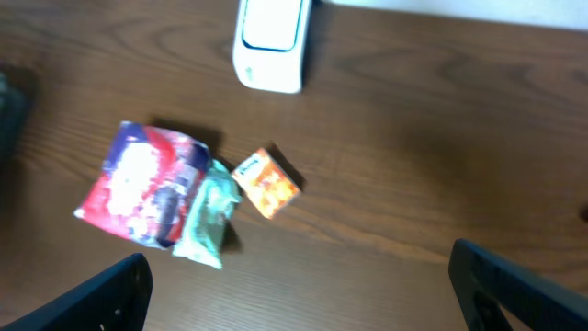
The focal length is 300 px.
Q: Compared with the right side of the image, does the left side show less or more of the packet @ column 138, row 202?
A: more
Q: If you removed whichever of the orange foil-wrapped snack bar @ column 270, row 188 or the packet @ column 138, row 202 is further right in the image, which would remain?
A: the packet
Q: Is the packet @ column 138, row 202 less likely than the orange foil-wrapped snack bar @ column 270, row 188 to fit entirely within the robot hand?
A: yes
